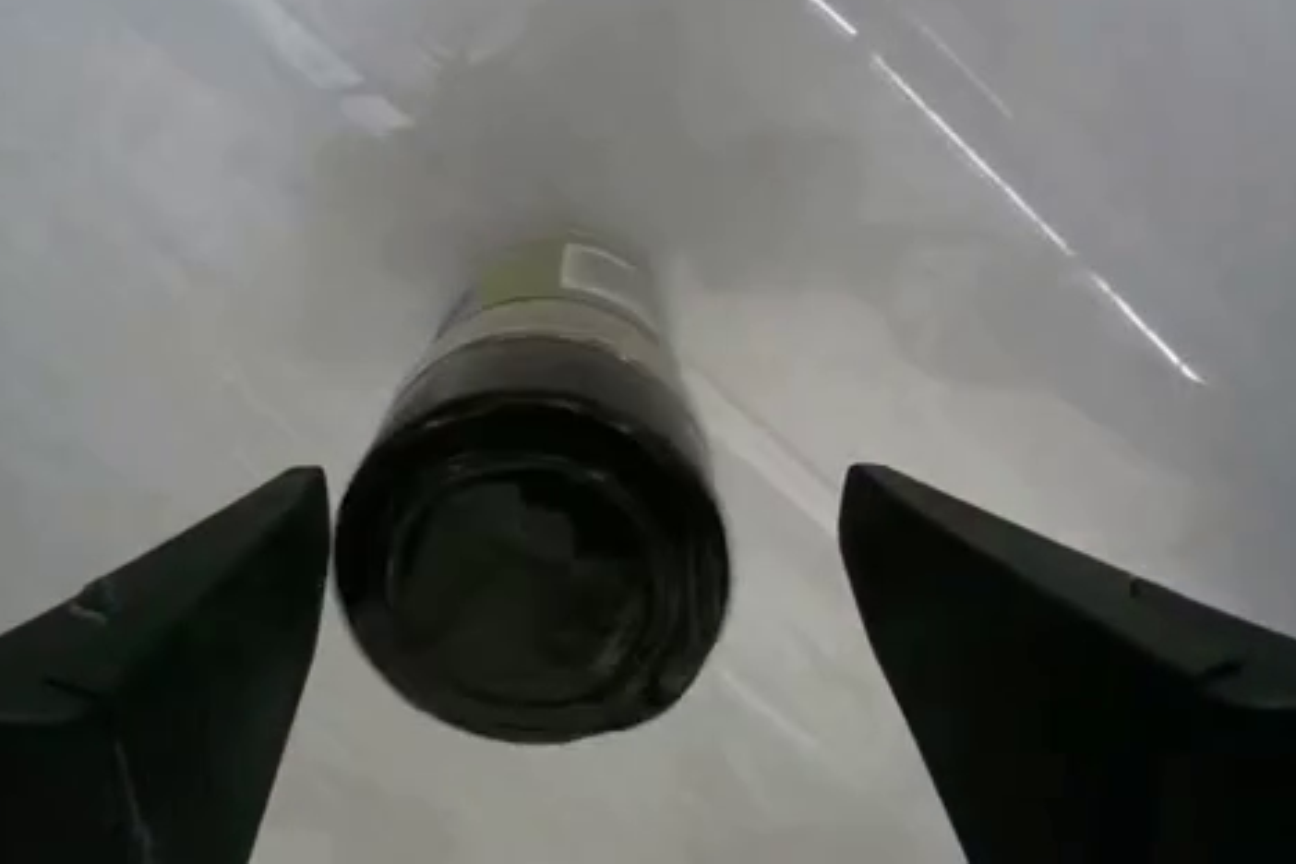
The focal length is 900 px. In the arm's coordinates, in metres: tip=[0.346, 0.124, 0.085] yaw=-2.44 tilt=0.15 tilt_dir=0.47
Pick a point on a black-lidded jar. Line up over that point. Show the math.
Black-lidded jar: pixel (530, 522)
Where the gripper would land: (611, 515)
Error right in the picture ~ -0.008 m
Error up in the picture ~ 0.006 m
Picture right, in the arm's axes = (cos(yaw), sin(yaw)) = (cos(-2.44), sin(-2.44)) = (-0.764, -0.645)
Picture up, in the arm's axes = (-sin(yaw), cos(yaw)) = (0.645, -0.764)
Move = error right * picture right + error up * picture up = -0.008 * (-0.764, -0.645) + 0.006 * (0.645, -0.764) = (0.010, 0.001) m
Goal = tip + move = (0.346, 0.124) + (0.010, 0.001) = (0.356, 0.125) m
Length of the move = sqrt(0.010**2 + 0.001**2) = 0.010 m
Lined up already (within 0.02 m)? 0.010 < 0.02, so yes
